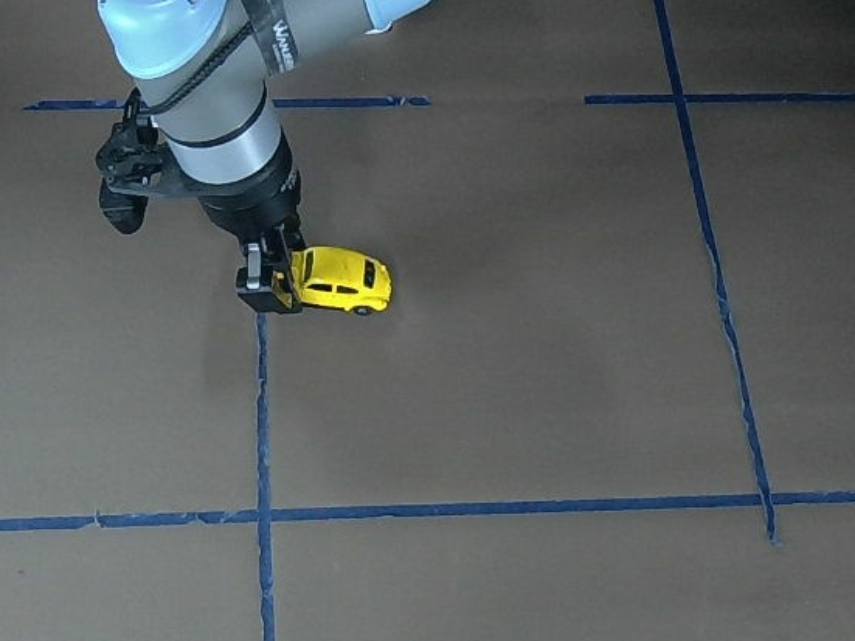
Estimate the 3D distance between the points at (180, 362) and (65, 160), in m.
0.230
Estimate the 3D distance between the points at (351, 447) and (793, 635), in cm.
36.6
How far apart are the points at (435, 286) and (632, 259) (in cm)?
17.9
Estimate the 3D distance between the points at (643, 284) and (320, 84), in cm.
35.2
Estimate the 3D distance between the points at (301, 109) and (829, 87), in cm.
50.8
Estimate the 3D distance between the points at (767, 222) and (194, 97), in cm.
57.3
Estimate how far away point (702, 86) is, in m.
1.023
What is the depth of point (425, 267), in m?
0.930
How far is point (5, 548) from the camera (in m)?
0.815
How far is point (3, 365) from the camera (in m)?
0.880
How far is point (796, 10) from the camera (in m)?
1.067
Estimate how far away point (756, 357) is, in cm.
91.3
